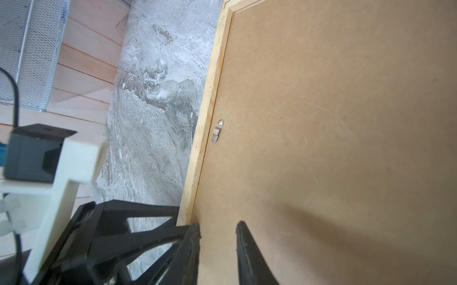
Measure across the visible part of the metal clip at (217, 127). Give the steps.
Real size ≈ 2.4 cm
Endpoints: (212, 141), (221, 119)
Apparent size = √((221 - 212)² + (141 - 119)²) = 24 px
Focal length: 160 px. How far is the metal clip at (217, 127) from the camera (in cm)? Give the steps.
Depth = focal length · real size / apparent size = 160 · 2.4 / 24 = 16.0 cm
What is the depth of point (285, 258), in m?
0.111
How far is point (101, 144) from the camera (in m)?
0.111
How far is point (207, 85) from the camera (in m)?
0.184
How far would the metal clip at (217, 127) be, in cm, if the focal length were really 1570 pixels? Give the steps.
Depth = focal length · real size / apparent size = 1570 · 2.4 / 24 = 157.0 cm
